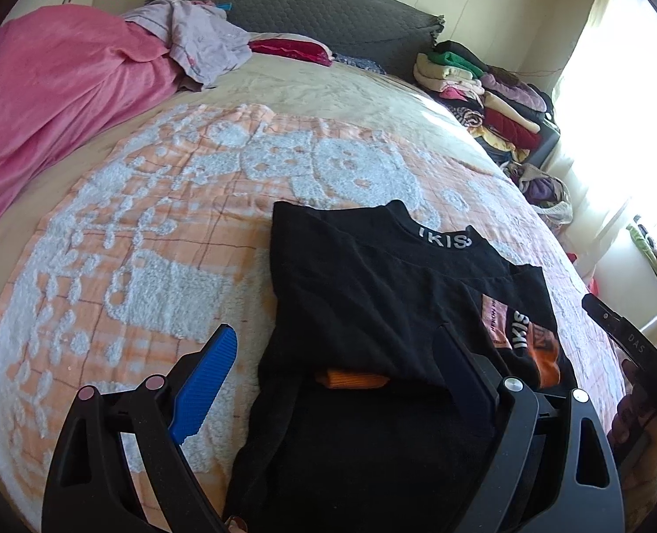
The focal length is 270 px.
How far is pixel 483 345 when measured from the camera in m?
0.221

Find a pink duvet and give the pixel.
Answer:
(57, 101)

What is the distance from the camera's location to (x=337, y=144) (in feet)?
1.462

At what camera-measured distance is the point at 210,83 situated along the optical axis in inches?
20.59

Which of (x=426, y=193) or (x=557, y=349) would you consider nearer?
(x=557, y=349)

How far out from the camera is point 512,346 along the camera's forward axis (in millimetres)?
239

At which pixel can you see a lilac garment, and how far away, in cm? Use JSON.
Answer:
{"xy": [202, 53], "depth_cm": 50.6}

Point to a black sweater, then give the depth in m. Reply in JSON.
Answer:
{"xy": [368, 294], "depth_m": 0.222}

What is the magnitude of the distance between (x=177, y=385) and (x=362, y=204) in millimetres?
310

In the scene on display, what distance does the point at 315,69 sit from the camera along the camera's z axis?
3.098 feet

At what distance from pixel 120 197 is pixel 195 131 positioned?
18.2 centimetres

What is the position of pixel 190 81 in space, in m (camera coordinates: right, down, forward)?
(-0.347, -0.456, 0.490)

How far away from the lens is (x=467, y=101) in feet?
4.073

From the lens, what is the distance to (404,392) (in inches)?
7.11

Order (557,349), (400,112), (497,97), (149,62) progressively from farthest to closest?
1. (497,97)
2. (400,112)
3. (149,62)
4. (557,349)

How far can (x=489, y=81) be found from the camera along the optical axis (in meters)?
1.196

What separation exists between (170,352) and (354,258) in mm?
174

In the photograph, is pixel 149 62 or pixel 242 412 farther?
pixel 149 62

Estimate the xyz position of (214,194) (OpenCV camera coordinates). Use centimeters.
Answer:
(-12.9, -8.0, 27.8)

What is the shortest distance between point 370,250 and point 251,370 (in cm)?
15.8
